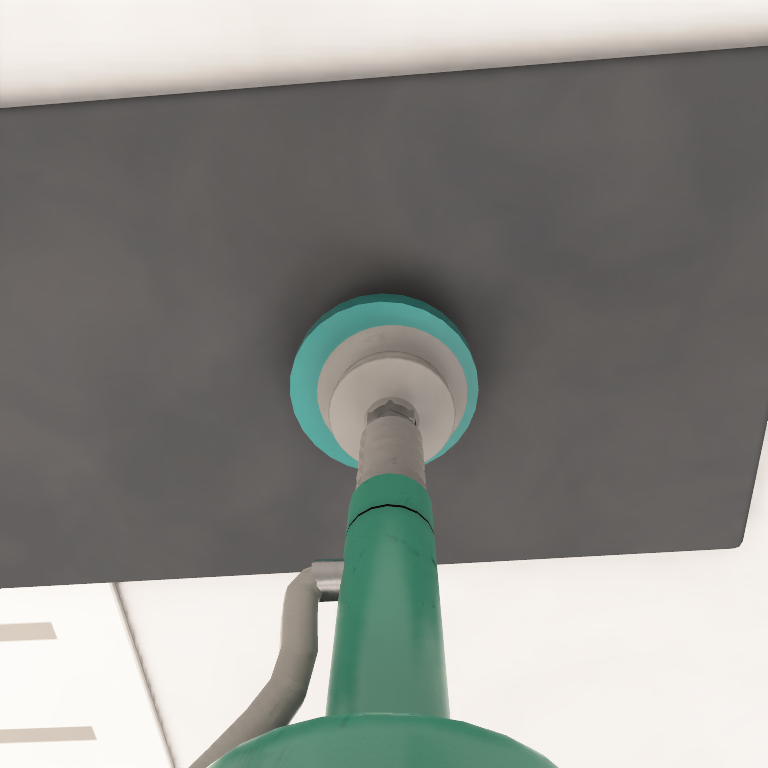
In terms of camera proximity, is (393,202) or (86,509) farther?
(86,509)

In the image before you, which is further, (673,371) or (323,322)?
(673,371)

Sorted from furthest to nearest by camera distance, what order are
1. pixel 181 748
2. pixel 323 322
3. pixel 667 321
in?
pixel 181 748, pixel 667 321, pixel 323 322

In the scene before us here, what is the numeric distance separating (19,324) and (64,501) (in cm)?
6.8

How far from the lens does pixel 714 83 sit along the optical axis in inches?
6.66

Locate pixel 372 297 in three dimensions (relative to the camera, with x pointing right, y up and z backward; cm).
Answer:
(-0.3, 2.5, -17.9)

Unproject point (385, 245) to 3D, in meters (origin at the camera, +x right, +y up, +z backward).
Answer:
(0.000, 0.042, -0.188)

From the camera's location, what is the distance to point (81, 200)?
0.18m

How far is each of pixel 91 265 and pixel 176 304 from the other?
0.03 m

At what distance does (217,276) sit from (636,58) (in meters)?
0.13

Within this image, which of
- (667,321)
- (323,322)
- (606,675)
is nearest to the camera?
(323,322)

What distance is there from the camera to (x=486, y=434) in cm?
21.4

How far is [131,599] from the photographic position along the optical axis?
0.27 meters

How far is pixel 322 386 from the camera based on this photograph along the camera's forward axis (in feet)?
0.60

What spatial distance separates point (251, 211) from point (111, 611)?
186 mm

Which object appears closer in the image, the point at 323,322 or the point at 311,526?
the point at 323,322

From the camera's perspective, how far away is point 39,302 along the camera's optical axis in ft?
0.64

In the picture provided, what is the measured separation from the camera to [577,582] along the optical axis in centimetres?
26.0

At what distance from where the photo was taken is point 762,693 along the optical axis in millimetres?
285

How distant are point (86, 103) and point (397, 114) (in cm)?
8.6

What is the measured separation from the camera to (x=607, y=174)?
7.05 inches

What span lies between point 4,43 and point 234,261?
8.9cm

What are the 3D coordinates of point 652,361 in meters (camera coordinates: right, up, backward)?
(0.087, 0.007, -0.203)
